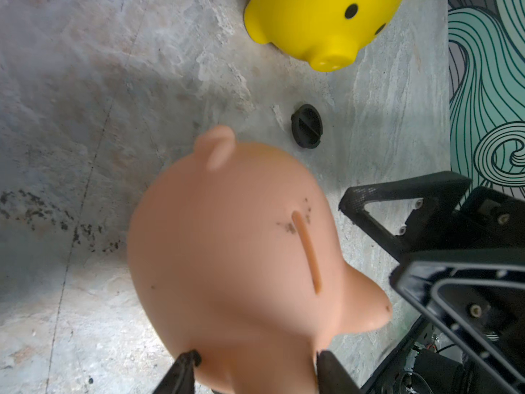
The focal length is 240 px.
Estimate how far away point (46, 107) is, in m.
0.122
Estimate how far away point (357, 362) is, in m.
0.310
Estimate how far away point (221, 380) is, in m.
0.094
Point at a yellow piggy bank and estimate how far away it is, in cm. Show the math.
Location: (321, 32)
Endpoints: (250, 36), (376, 36)
Size in the image = 376 - 250 = 126 px
Actual size ~ 9.1 cm
Depth = focal length * actual size / size in the image = 240 * 9.1 / 126 = 17.3 cm
